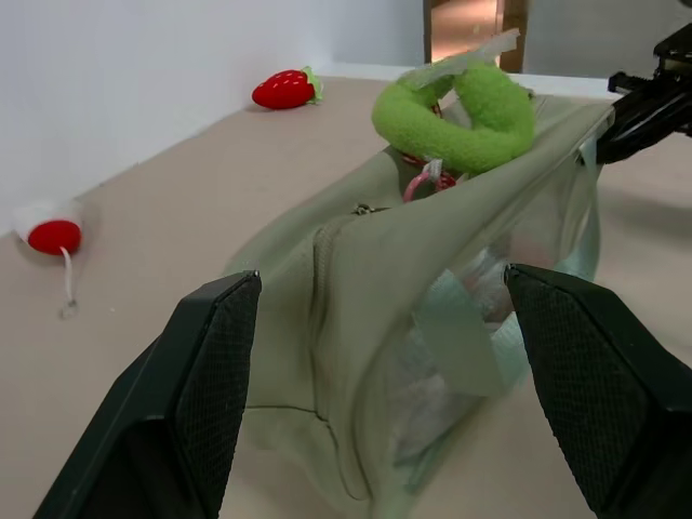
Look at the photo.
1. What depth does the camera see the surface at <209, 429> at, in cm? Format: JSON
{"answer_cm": 7}
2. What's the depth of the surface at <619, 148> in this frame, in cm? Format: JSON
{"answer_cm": 25}
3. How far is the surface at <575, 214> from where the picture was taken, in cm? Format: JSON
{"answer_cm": 24}
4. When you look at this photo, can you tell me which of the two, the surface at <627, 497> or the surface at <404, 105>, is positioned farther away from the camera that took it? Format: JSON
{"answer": "surface at <404, 105>"}
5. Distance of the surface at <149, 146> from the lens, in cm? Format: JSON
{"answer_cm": 64}
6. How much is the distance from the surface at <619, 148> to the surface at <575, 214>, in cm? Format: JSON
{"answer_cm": 5}
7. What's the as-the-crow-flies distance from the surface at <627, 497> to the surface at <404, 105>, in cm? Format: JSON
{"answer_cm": 18}
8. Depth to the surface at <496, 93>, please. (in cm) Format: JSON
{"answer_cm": 20}
